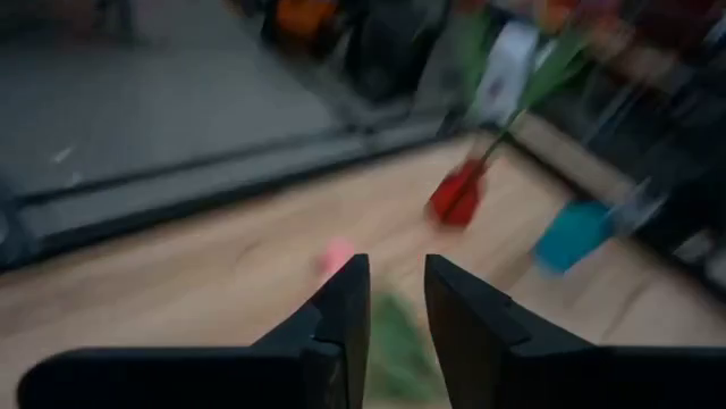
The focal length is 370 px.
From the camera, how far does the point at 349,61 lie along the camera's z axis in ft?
8.492

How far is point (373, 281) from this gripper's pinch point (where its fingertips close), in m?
0.332

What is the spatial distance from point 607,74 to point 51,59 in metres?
3.621

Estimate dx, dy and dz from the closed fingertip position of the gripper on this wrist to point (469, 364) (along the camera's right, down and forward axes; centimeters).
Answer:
(1.0, 1.2, -3.7)

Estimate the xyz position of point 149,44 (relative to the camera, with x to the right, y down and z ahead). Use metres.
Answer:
(-1.321, -0.994, 2.222)

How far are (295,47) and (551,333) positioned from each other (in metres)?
2.980

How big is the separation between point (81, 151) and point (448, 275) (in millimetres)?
1869

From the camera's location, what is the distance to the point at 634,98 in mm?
2621

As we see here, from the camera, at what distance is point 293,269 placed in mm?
417

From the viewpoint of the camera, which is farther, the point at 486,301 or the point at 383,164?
the point at 383,164

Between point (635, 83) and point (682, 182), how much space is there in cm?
253.7

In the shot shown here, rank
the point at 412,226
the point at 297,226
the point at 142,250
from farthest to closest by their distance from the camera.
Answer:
the point at 412,226, the point at 297,226, the point at 142,250

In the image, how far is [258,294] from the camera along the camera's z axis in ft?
1.257

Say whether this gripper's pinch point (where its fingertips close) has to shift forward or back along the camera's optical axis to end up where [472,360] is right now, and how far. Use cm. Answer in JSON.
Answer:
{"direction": "back", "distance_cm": 3.8}

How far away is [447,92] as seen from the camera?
9.528ft

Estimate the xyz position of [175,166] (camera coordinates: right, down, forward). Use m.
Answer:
(-0.826, -0.179, 1.588)

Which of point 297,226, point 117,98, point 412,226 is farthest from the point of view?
point 117,98

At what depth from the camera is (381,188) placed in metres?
0.560

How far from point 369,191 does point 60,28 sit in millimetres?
2529

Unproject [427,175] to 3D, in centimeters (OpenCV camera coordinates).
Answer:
(10.3, -5.4, 61.6)

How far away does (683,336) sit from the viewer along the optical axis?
1.669 ft

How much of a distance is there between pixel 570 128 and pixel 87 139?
10.417 ft

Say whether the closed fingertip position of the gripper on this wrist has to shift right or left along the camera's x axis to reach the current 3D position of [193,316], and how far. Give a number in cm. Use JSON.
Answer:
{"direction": "left", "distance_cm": 17.5}

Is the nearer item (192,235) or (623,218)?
(192,235)

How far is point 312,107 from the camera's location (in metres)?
2.227

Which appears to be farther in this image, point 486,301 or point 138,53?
point 138,53

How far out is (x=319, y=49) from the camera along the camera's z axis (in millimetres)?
2754
